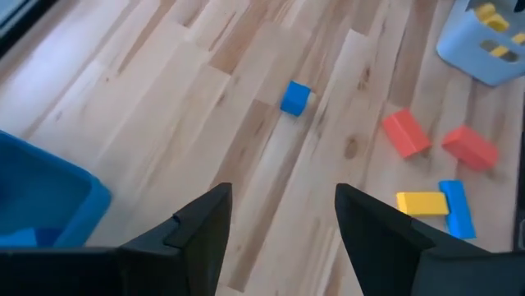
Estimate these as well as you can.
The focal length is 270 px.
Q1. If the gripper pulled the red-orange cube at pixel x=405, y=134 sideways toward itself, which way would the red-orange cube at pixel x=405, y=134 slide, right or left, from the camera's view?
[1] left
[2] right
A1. 1

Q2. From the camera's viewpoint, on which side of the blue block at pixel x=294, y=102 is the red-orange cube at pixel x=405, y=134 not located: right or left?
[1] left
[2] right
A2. 1

